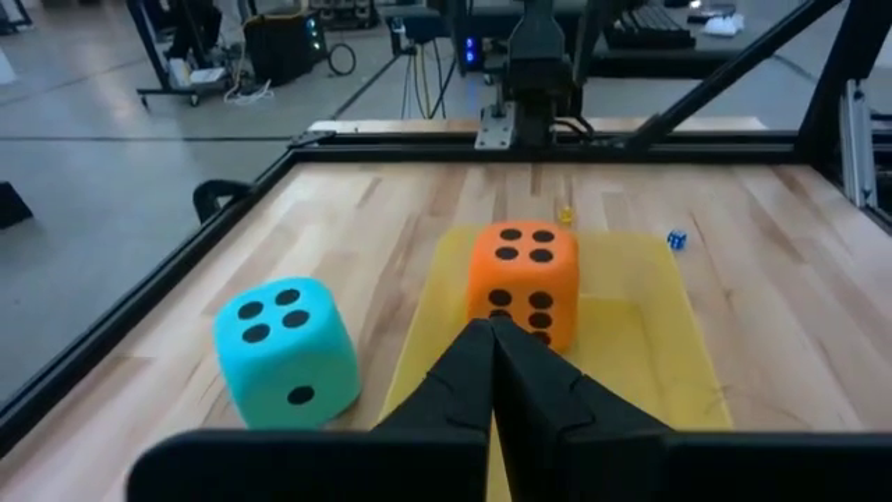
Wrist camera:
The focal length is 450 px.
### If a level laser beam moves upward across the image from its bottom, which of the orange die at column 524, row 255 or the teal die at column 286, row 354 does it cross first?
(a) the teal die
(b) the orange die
(a)

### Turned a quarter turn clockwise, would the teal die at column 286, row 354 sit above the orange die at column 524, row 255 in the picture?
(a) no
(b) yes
(b)

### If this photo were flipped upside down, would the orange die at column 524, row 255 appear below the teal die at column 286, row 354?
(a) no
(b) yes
(b)

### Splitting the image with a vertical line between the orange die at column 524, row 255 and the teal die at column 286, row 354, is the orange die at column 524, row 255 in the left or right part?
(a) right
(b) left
(a)

